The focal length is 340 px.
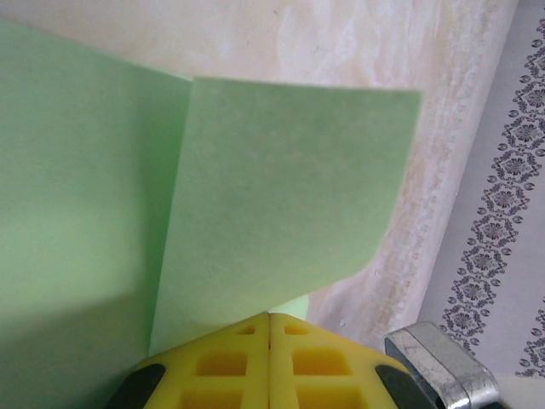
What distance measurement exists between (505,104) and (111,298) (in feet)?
2.352

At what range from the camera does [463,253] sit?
2.026 feet

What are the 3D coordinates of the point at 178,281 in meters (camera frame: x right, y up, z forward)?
(-0.017, -0.015, 0.066)

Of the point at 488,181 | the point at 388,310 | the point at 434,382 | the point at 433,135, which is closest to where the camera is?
the point at 434,382

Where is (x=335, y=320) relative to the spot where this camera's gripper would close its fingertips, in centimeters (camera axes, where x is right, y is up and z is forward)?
(3.4, -2.3, 7.5)

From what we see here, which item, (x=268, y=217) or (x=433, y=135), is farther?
(x=433, y=135)

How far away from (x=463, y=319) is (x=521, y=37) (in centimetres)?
50.8

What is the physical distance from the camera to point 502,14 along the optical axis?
0.402 m

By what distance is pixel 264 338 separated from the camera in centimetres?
7.5

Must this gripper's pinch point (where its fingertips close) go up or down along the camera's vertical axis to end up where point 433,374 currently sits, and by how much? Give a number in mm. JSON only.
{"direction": "down", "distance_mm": 31}

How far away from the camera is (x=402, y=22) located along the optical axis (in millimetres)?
131

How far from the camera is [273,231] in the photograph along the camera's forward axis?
0.072 m

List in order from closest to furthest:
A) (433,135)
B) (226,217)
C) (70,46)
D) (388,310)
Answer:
(70,46)
(226,217)
(433,135)
(388,310)

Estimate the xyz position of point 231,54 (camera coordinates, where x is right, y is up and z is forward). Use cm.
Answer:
(-0.7, 2.9, 6.2)

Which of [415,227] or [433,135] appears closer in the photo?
[433,135]

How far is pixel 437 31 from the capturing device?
0.177m

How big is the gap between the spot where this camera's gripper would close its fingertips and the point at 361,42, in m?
0.092

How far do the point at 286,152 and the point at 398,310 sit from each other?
1.156 feet

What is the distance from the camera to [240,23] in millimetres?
62

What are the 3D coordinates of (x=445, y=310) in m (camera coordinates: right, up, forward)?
(0.342, -0.197, 0.634)

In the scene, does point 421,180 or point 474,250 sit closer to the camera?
point 421,180

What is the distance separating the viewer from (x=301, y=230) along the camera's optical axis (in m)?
0.076

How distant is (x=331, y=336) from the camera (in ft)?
0.248

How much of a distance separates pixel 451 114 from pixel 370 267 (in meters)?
0.179

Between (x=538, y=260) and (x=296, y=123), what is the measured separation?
26.90 inches

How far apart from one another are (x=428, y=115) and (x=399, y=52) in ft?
0.305

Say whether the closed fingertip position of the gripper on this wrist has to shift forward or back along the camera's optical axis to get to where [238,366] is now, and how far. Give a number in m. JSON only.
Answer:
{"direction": "back", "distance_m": 0.022}
